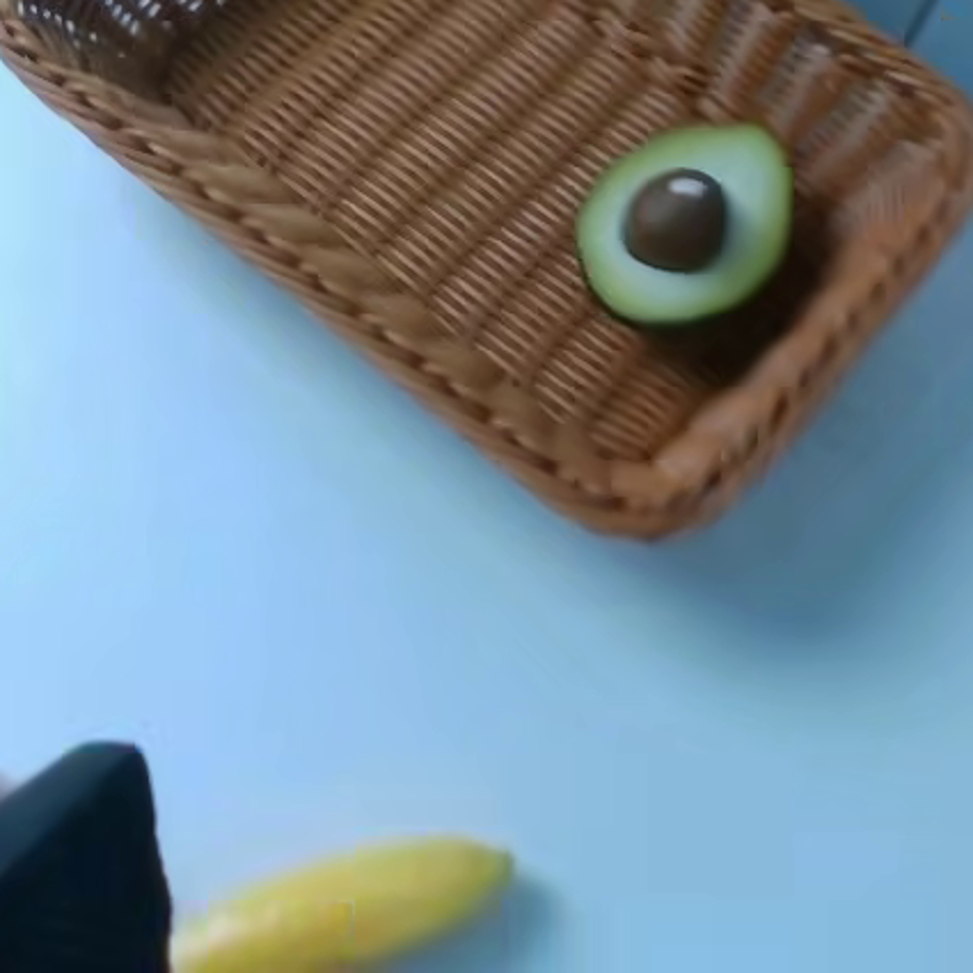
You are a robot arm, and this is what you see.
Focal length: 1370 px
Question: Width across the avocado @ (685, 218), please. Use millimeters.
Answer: About 71 millimeters, judging by the image.

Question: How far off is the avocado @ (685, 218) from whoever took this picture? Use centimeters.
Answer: 44.5 centimeters, roughly.

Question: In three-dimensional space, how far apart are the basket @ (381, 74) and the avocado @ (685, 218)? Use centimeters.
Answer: approx 14.1 centimeters

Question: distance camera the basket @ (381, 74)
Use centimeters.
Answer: The basket @ (381, 74) sits about 50.8 centimeters away.

